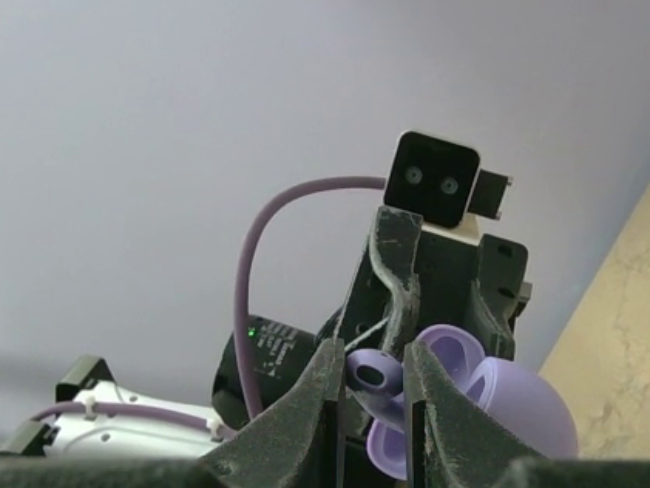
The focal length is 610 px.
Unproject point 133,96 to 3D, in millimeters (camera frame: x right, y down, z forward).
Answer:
(-219, -169, 734)

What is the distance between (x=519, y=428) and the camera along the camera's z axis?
131mm

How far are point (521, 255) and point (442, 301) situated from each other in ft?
0.131

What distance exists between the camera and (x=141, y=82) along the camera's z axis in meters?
0.730

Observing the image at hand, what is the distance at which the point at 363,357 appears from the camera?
127 millimetres

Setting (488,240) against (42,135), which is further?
(42,135)

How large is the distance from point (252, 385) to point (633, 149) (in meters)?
0.565

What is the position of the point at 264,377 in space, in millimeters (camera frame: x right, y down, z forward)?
(-30, 67, 305)

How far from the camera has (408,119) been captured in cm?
69.7

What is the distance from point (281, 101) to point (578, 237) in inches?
14.88

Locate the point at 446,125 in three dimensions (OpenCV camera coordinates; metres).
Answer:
(0.140, -0.134, 0.692)

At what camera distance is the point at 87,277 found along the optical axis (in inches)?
30.70

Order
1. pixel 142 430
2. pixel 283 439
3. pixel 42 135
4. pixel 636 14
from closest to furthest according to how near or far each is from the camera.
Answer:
pixel 283 439, pixel 142 430, pixel 636 14, pixel 42 135

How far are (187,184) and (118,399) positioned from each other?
0.364 metres

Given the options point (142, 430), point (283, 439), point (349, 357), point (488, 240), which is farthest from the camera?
point (142, 430)

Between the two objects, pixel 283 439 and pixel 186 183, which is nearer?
pixel 283 439

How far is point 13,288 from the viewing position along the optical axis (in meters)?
0.795

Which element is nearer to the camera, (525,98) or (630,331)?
(630,331)

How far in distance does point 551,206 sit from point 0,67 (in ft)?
2.161

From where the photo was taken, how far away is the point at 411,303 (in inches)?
6.62

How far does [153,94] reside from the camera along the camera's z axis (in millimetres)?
731

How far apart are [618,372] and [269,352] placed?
35.3 centimetres

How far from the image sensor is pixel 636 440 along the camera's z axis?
432 millimetres
